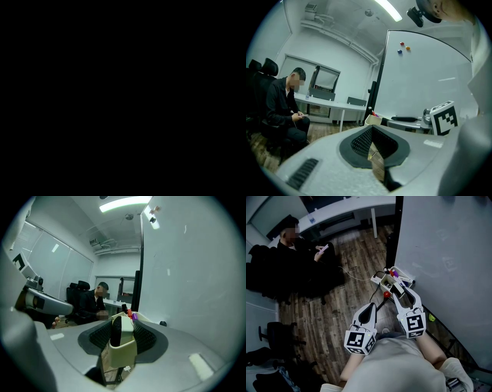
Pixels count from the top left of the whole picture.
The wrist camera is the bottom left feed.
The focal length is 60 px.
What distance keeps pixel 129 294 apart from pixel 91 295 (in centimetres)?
163.0

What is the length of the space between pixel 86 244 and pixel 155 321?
10.060 ft

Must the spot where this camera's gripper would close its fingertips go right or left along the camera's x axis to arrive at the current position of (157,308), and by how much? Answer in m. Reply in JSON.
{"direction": "right", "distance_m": 0.086}

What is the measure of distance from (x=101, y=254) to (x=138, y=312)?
330.5 cm

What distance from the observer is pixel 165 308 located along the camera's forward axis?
0.326 feet

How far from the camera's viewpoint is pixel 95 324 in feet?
0.25

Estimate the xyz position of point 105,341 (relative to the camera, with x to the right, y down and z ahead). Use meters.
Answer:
(-0.028, 0.079, 0.073)

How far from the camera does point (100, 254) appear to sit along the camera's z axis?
2.30 meters

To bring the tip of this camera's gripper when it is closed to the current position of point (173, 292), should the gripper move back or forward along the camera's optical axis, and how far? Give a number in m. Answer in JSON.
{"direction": "back", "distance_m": 0.019}

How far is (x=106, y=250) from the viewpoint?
2.10m

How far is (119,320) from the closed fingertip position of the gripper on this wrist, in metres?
0.009

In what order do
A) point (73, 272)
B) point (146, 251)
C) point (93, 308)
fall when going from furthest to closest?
point (73, 272) → point (93, 308) → point (146, 251)

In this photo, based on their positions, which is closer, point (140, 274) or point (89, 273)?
point (140, 274)

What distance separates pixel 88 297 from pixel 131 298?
140.3 centimetres

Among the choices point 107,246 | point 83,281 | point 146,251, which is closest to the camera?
point 146,251

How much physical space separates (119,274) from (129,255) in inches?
34.99

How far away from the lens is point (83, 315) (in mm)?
717

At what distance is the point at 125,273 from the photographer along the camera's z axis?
7.208ft

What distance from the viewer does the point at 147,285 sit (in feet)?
0.56

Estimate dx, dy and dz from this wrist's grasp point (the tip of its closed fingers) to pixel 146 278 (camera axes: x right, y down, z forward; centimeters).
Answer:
(8.5, -9.9, 7.5)

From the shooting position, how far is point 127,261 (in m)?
2.18

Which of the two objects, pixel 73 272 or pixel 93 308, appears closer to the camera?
pixel 93 308

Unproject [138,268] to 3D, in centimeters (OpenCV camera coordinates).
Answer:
(58.3, -88.7, 205.3)

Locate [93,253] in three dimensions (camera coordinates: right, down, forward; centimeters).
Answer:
(-136.0, -174.8, 220.5)

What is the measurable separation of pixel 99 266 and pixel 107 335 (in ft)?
9.86

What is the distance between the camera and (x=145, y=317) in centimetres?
15.3
